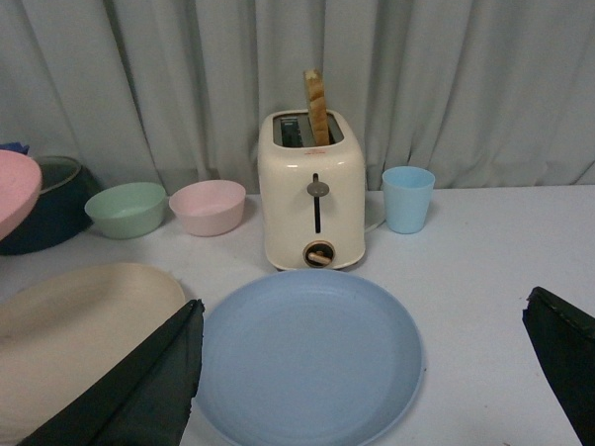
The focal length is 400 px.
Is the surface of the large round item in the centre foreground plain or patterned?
Its surface is plain, with no visible pattern.
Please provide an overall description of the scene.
A cream toaster with a bread-like item protruding from its top stands on a white tabletop in front of a pale grey curtain. Around it are a light blue cup, small green and pink bowls, a large blue plate and a beige round item, with a dark container and part of another pink item at the left. Two dark gripper fingers are visible in the foreground.
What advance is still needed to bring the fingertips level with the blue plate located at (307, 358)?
Looks like 19.7 cm.
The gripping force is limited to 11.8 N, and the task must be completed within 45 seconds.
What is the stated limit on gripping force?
11.8 N
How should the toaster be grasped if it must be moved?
Grip it firmly by both sides of its body, keeping it upright so that the item protruding from the top does not fall out, after confirming that it is unplugged and cool.
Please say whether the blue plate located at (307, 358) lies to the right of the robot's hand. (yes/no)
no
